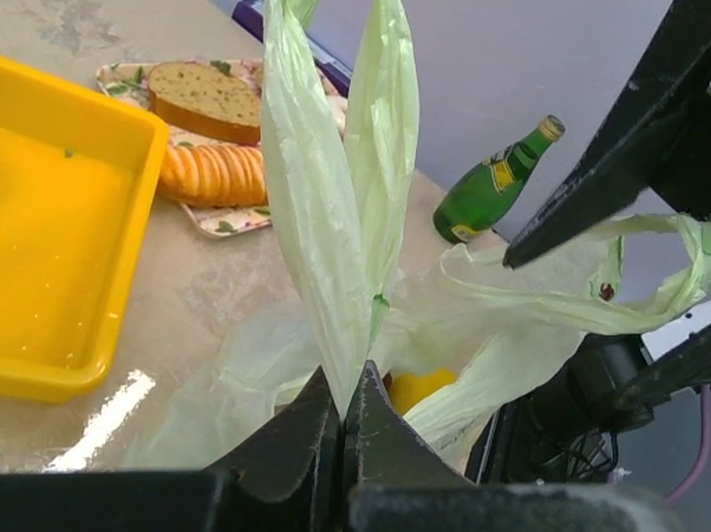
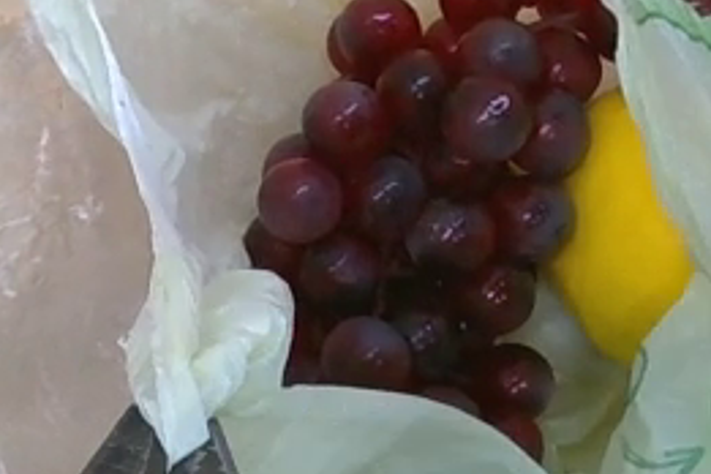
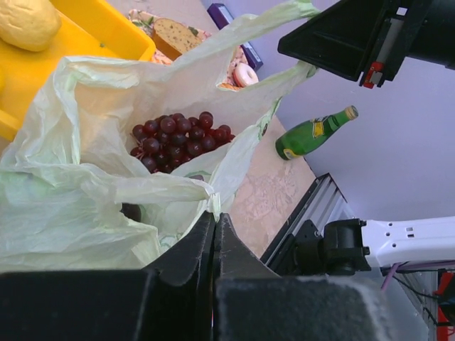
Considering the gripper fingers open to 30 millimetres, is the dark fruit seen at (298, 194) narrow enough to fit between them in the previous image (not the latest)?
yes
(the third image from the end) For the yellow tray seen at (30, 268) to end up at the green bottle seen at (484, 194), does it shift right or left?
right
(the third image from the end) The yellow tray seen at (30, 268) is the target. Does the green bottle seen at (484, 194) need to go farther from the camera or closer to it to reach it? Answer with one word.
closer
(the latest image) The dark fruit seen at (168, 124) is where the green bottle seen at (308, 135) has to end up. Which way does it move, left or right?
left
